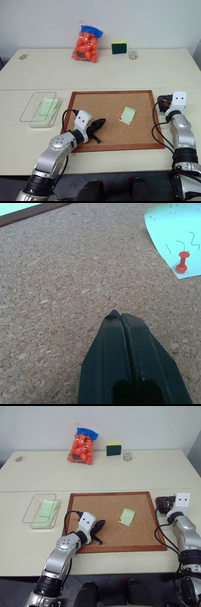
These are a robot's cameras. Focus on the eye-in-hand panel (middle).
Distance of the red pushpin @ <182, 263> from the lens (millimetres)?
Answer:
133 mm.
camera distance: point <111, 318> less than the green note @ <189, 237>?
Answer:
yes
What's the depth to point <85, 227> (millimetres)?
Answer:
It's roughly 179 mm from the lens.
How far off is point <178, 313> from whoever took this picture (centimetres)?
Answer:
I'd say 11.3 cm.
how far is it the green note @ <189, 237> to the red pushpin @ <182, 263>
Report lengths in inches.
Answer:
Straight line: 1.9 in.
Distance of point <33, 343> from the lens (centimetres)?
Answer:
10.1 cm, roughly.
